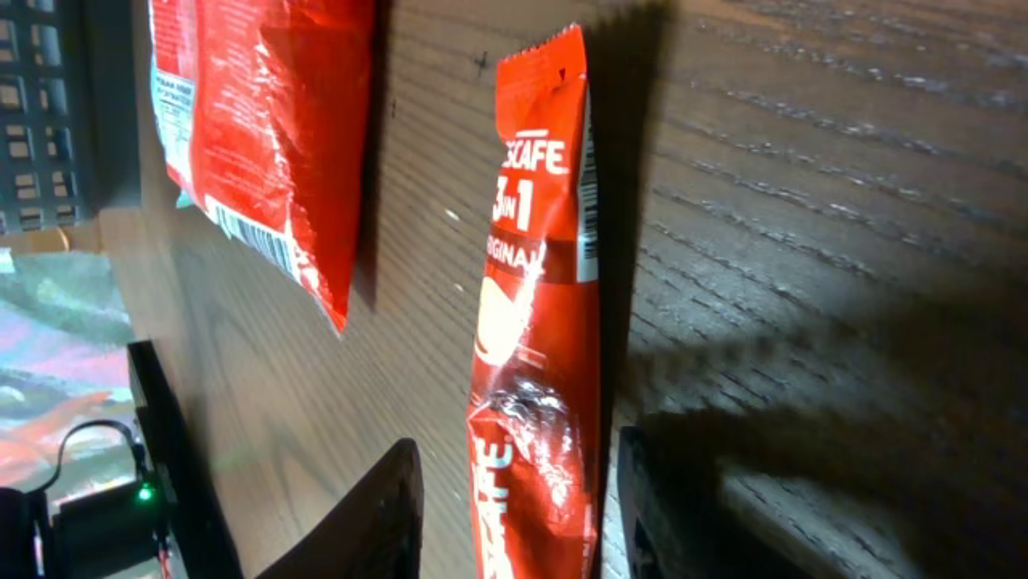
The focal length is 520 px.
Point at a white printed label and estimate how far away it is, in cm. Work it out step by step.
Pixel: (172, 89)
Endpoints: (173, 76), (173, 168)
Size in the image = 168 − 76 = 92 px
Real size ≈ 3.0 cm
Distance = focal length × real size / size in the image = 520 × 3.0 / 92 = 17.0 cm
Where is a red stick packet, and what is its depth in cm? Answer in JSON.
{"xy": [534, 404], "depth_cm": 9.2}
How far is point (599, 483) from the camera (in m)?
0.101
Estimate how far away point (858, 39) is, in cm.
6.3
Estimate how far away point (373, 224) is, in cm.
15.7
